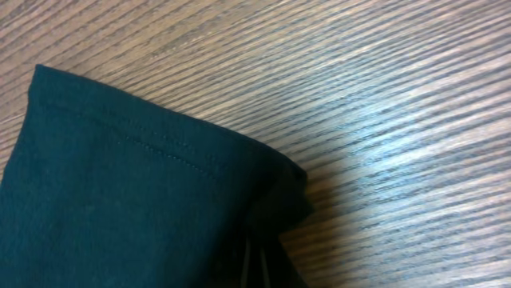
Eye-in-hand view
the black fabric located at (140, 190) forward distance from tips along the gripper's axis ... 2 centimeters
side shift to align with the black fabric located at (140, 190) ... left: 5 centimeters
